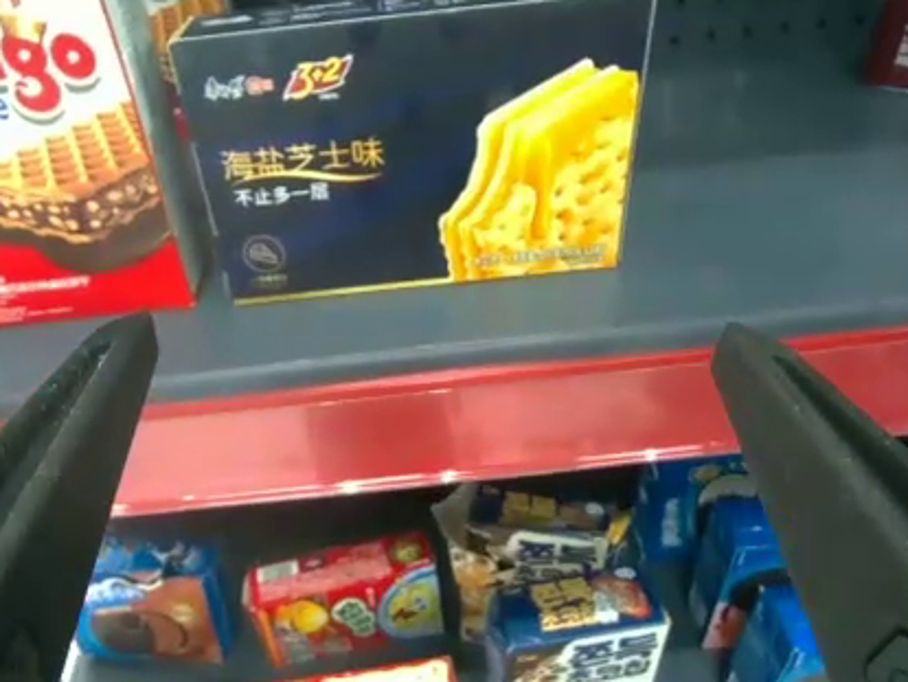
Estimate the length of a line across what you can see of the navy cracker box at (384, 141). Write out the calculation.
Physical span ~ 15.6 cm
Edge pixels: (198, 159), (635, 119)
Apparent span = sqrt((635 - 198)**2 + (159 - 119)**2) = 439 px
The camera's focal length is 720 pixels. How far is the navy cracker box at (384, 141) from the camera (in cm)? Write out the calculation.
Distance = focal length * physical span / apparent span = 720 * 15.6 / 439 = 25.6 cm
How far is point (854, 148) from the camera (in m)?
0.353
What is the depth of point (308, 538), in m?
0.609
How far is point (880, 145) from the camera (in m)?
0.354
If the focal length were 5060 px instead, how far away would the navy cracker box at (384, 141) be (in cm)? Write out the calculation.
Distance = focal length * physical span / apparent span = 5060 * 15.6 / 439 = 179.8 cm
